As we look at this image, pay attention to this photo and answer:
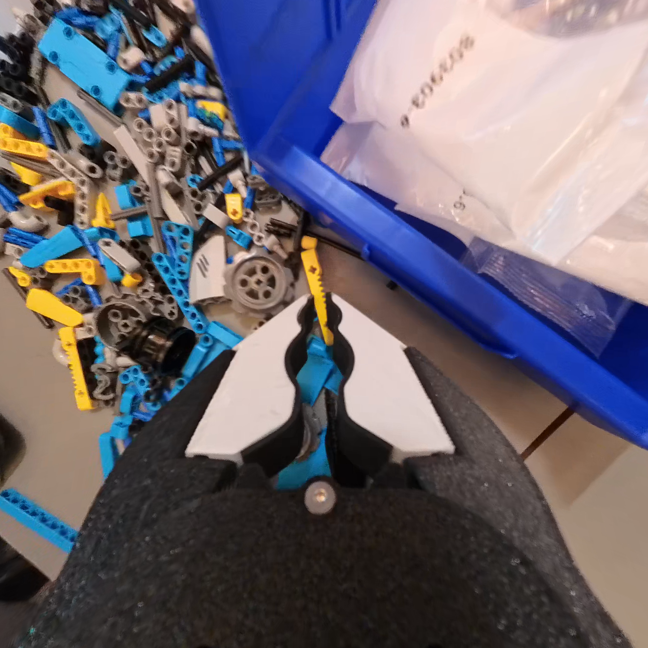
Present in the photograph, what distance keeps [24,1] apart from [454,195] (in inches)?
11.12

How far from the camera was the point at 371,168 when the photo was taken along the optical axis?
0.432 ft

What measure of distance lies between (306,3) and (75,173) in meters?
0.167

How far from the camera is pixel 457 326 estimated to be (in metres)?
0.133

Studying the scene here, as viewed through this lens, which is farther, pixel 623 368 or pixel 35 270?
pixel 35 270

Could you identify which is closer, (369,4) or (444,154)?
(444,154)

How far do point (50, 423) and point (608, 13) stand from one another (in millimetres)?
322

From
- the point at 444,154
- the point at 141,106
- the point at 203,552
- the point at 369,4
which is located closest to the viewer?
the point at 203,552

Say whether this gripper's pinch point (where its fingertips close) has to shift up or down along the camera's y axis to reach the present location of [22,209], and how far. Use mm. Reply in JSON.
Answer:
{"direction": "up", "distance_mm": 59}

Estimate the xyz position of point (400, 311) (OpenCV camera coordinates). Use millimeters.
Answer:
(46, -8, 164)

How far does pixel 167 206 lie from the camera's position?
161 mm

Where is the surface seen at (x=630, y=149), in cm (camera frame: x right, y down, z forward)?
(6.9, -4.0, 6.2)

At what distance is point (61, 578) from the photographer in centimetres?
4.6

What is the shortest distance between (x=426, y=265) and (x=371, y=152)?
64 mm

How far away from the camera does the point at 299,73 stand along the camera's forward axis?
0.345 ft

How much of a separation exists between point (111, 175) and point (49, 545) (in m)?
0.257

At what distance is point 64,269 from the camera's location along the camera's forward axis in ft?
0.562

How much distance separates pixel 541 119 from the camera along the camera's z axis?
0.232 feet

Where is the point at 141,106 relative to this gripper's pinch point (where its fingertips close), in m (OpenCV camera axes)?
(-0.105, -0.112, 0.006)

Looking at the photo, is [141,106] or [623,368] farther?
[141,106]

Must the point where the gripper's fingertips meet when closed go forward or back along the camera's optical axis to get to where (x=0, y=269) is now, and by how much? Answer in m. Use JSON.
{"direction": "forward", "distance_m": 0.028}

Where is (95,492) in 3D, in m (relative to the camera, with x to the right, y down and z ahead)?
(-0.158, 0.116, 0.187)

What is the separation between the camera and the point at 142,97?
0.159 meters

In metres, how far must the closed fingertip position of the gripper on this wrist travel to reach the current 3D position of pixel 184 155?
0.118

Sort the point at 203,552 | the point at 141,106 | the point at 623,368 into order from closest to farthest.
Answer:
the point at 203,552 < the point at 623,368 < the point at 141,106

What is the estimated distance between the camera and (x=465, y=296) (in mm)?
112

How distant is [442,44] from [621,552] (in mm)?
280
